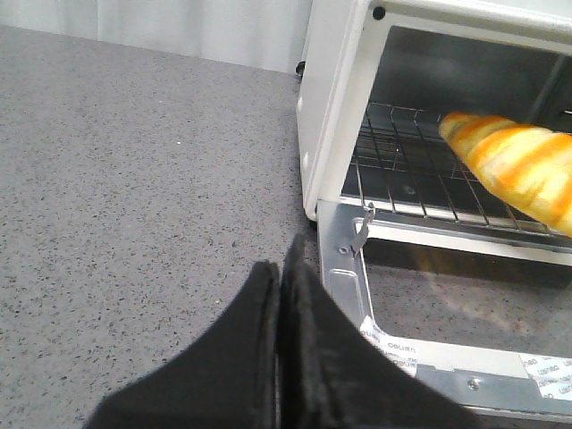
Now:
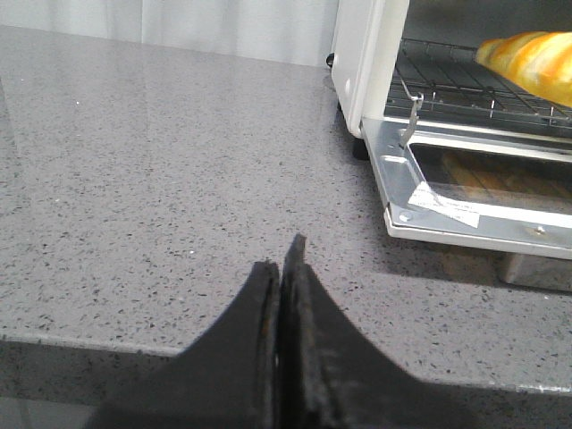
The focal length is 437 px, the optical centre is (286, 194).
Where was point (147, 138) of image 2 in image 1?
[93, 210]
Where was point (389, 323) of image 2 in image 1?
out of view
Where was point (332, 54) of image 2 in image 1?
[302, 63]
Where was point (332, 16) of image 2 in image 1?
[303, 20]
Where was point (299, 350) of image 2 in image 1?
on the gripper
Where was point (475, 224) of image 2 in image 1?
hidden
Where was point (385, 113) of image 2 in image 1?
[343, 190]
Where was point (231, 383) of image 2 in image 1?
on the gripper
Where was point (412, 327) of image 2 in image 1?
out of view
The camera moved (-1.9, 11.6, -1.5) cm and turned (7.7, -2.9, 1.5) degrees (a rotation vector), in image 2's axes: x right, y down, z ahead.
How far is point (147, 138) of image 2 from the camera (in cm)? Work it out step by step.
In image 1: (93, 210)
Lens distortion: small
Without the rotation = (93, 210) rotated by (-7.7, 2.9, -1.5) degrees = (118, 273)
Disparity in y = 273 - 138 = 135 px
Pixels from centre = 273 - 194 = 79 px
Depth = (focal length * move down - pixels from centre * move ahead) / disparity = (437 * 11.6 - 79 * (-1.5)) / 135 = (5069.2 - (-118.5)) / 135 = 5187.7 / 135 = 38.4 cm
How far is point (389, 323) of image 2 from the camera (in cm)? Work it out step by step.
In image 1: out of view, so can't triangulate
Depth by eye ~ 21.2 cm
